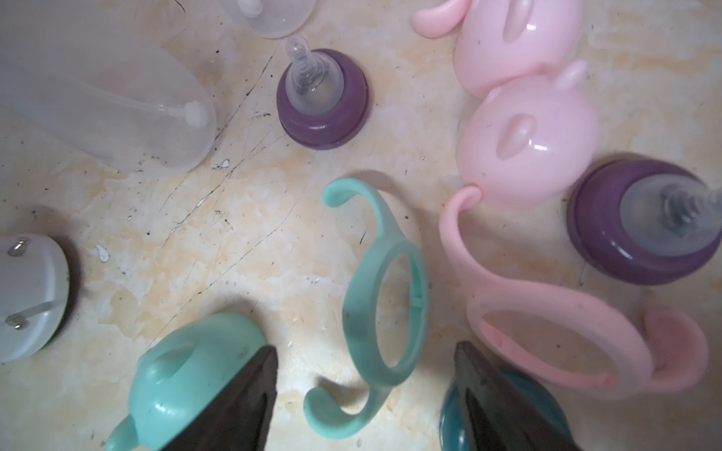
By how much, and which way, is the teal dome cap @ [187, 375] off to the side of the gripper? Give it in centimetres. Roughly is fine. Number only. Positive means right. -9
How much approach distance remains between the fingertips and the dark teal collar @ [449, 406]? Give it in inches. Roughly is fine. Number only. 1
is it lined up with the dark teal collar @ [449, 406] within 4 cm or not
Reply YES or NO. NO.
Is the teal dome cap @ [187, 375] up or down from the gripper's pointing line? down
